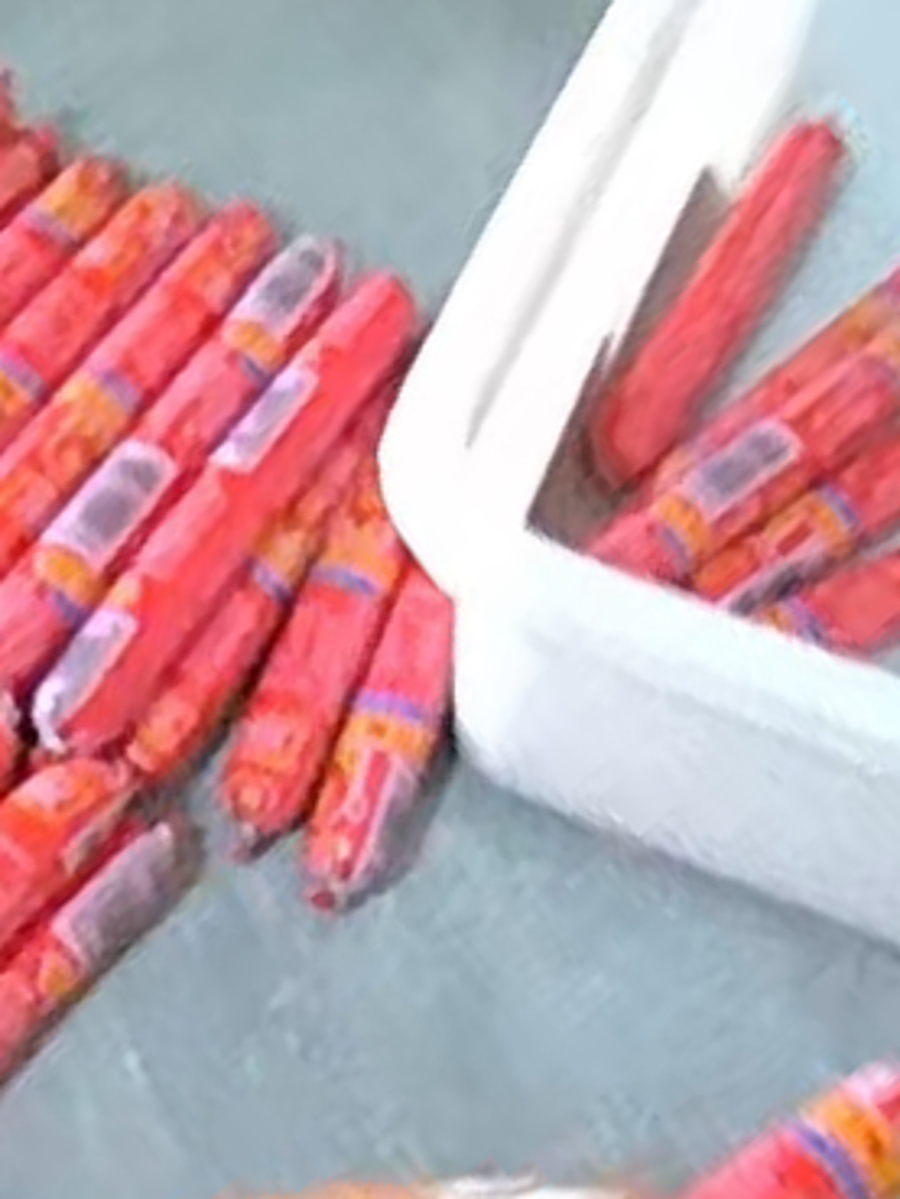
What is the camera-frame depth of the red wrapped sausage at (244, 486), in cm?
48.9
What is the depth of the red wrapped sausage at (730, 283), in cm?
56.2
